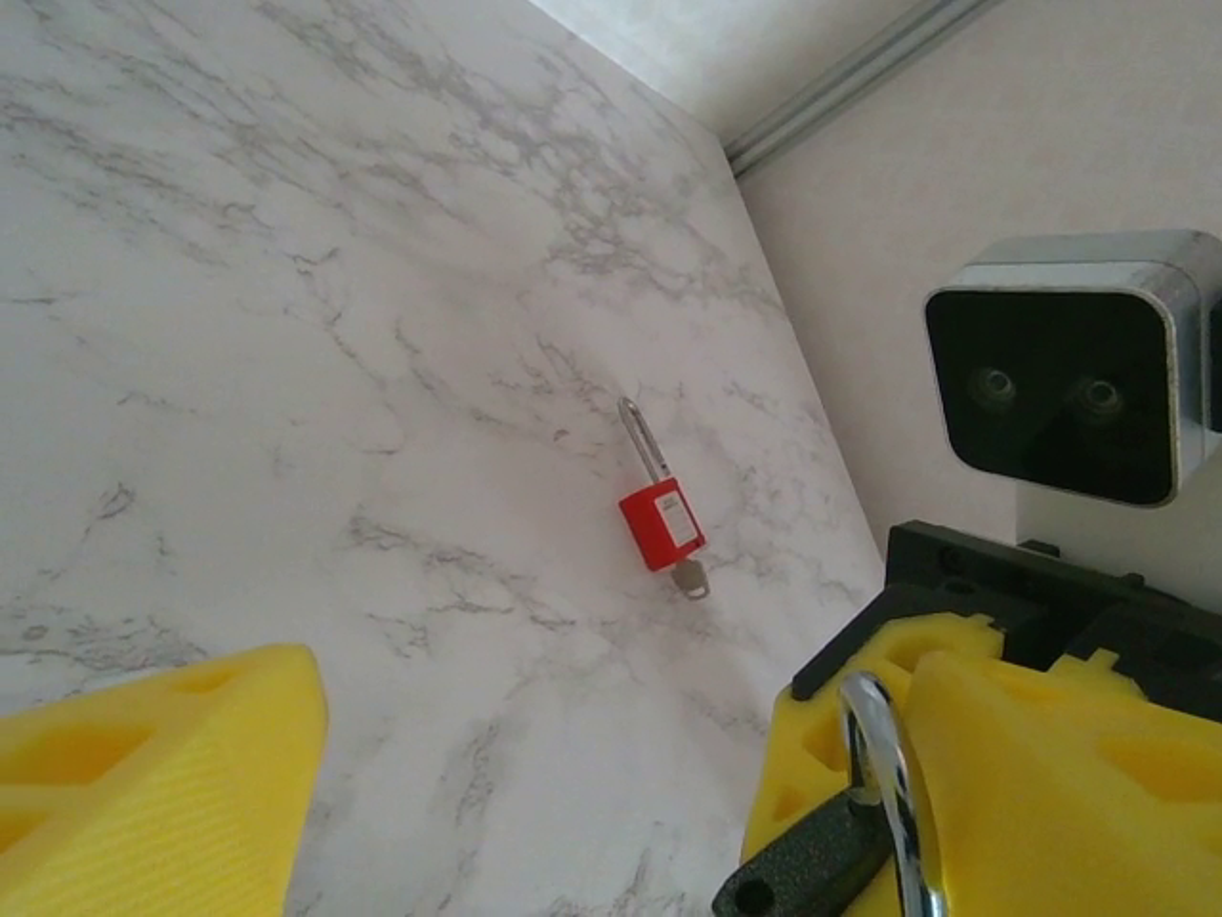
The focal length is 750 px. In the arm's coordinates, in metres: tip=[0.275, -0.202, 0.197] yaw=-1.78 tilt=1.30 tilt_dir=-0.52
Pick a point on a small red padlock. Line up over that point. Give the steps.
Small red padlock: pixel (659, 520)
Spot straight below the gripper: (100, 842)
Offset right in the image ~ 0.213 m
Offset up in the image ~ 0.191 m
Image right, in the arm's axes = (cos(yaw), sin(yaw)) = (cos(-1.78), sin(-1.78)) = (-0.208, -0.978)
Image up, in the arm's axes = (-sin(yaw), cos(yaw)) = (0.978, -0.208)
Move = offset right * image right + offset up * image up = 0.213 * (-0.208, -0.978) + 0.191 * (0.978, -0.208) = (0.142, -0.248) m
New position = tip + move = (0.275, -0.202) + (0.142, -0.248) = (0.417, -0.450) m
Distance to move = sqrt(0.142**2 + (-0.248)**2) = 0.286 m
Lined up before the move (within 0.02 m)? 0.286 >= 0.02, so no
